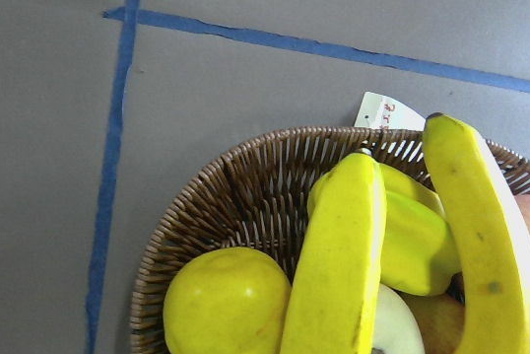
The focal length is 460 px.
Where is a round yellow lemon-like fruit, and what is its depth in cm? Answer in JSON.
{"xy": [226, 301], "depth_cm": 21.9}
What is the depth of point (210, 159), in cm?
30.4
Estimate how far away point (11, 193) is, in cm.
27.9
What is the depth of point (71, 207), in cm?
28.5
